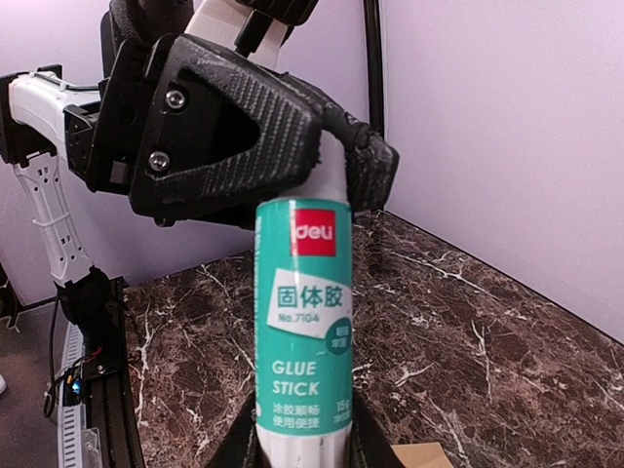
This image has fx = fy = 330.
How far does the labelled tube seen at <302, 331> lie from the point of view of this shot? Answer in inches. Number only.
2.6

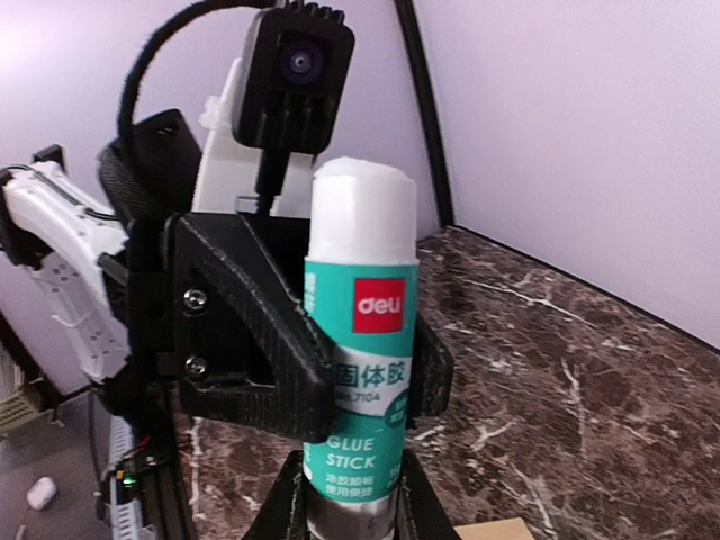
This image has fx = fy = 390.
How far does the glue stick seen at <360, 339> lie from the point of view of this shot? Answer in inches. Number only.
2.7

